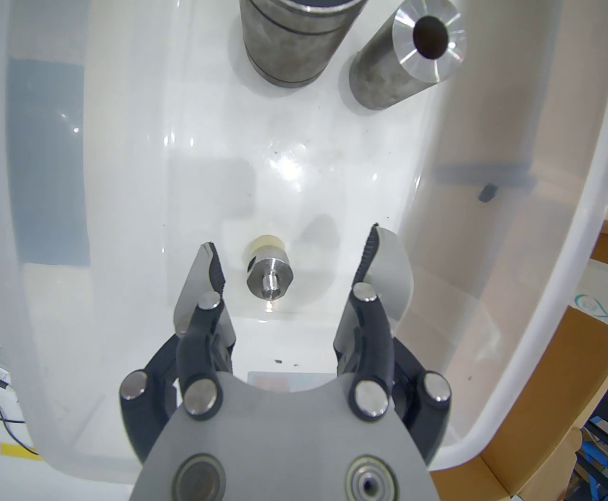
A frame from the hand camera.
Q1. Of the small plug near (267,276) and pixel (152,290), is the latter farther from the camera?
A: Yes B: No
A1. A

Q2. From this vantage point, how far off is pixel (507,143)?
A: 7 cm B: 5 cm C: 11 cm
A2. C

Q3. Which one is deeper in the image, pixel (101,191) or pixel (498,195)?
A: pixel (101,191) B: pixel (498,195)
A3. A

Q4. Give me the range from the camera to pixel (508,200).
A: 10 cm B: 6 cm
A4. A

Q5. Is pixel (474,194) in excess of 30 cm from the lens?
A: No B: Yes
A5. A

